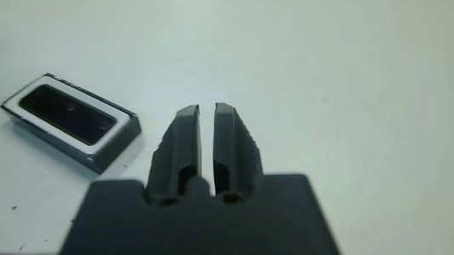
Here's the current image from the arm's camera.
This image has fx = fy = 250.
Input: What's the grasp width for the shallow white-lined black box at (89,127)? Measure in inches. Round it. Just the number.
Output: 2
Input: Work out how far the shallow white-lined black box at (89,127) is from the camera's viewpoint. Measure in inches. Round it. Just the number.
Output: 8
